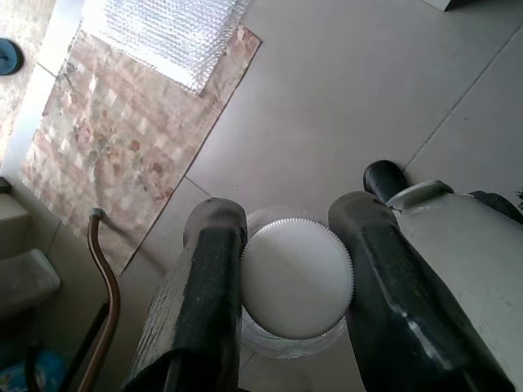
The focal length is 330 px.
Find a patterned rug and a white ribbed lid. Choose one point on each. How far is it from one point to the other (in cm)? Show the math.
Patterned rug: at (120, 135), depth ≈ 75.4 cm
White ribbed lid: at (297, 265), depth ≈ 7.6 cm
Gap across the image ≈ 37.0 cm
Depth gap = 75.4 − 7.6 = 67.8 cm
Distance = √(gap across the image² + depth gap²) = √(37.0² + 67.8²) = 77.2 cm
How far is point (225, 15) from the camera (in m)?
0.62
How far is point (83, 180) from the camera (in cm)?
80.9
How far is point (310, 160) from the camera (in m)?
0.62
